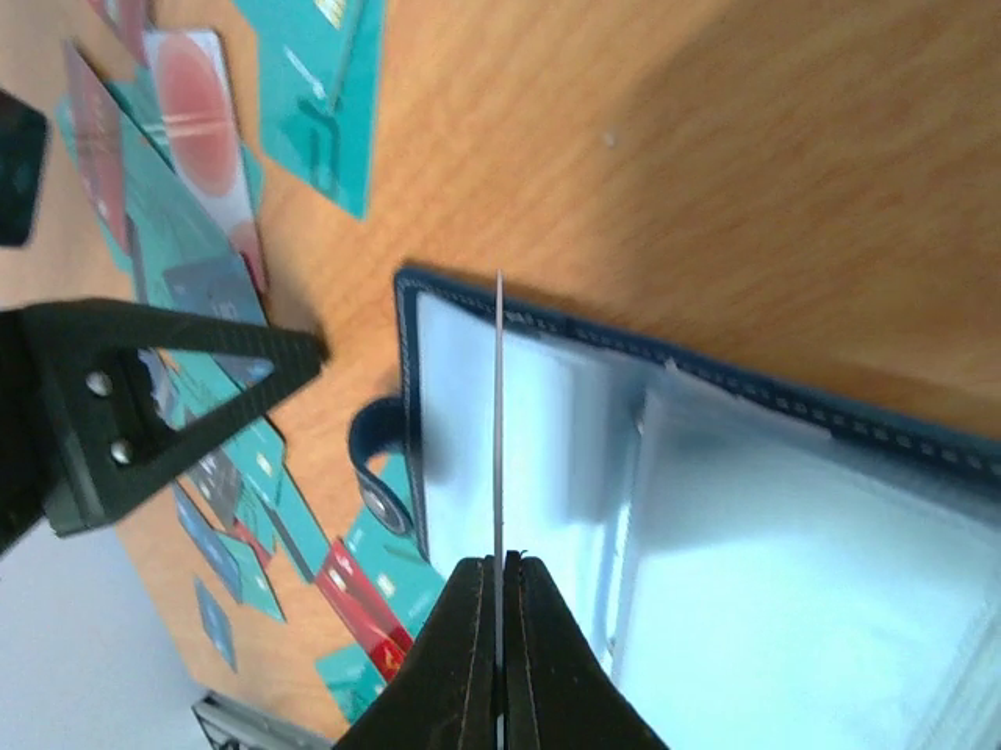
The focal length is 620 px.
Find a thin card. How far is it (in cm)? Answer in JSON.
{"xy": [216, 625], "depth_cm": 49.1}
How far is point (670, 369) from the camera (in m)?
0.12
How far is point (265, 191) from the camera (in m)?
0.20
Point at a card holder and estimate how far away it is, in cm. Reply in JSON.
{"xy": [693, 496], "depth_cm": 11.2}
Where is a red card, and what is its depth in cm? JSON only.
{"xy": [355, 600], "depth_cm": 27.3}
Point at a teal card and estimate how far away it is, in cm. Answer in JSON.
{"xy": [349, 675], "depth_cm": 31.5}
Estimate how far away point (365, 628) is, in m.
0.28
